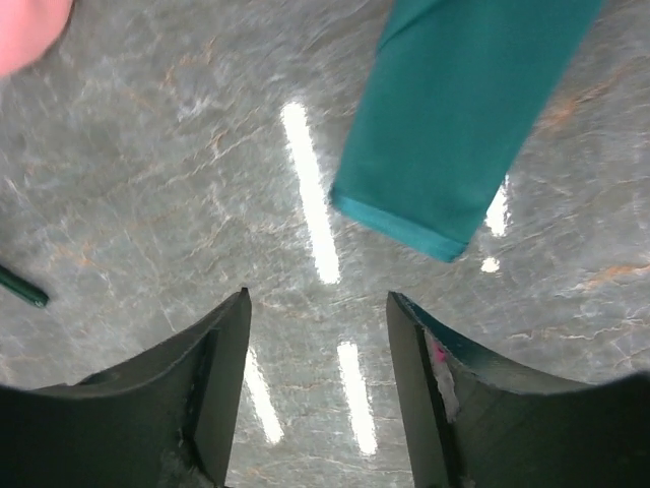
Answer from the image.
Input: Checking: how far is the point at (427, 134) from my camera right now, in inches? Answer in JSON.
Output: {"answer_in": 7.8}
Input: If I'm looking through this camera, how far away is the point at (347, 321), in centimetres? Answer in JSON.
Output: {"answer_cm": 29.5}
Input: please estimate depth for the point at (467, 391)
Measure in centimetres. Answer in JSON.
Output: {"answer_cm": 6.8}
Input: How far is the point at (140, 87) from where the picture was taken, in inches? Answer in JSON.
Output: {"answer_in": 9.9}
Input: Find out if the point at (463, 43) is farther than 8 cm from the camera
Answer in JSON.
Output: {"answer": true}
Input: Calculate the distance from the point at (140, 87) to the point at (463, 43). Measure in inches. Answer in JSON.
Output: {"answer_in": 7.7}
